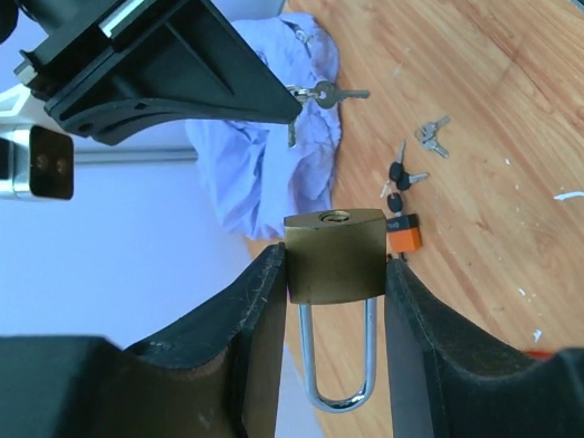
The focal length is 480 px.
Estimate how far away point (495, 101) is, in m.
0.470
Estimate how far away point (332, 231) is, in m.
0.136
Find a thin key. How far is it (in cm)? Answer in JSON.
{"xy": [327, 94], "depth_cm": 28.4}
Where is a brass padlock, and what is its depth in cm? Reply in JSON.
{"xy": [334, 239], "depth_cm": 13.7}
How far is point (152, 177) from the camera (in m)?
1.005
